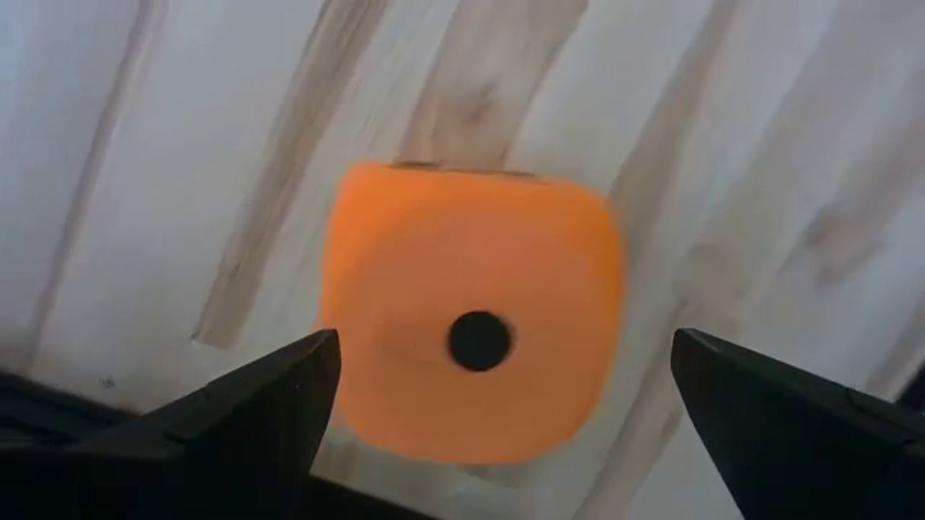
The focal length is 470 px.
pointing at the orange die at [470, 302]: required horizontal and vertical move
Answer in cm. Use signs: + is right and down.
-0.9, -0.6

